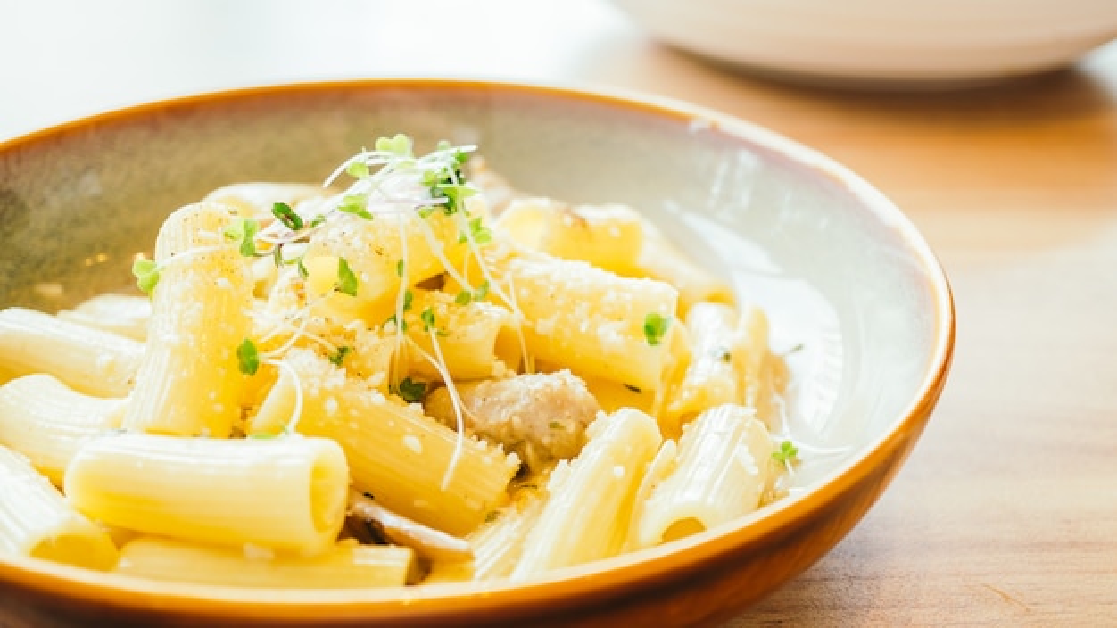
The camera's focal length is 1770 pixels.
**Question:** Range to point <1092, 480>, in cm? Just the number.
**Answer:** 35.1

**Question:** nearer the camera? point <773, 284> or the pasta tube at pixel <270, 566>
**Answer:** pasta tube at pixel <270, 566>

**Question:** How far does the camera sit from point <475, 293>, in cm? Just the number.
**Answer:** 33.2

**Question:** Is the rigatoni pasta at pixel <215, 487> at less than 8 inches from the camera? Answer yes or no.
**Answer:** no

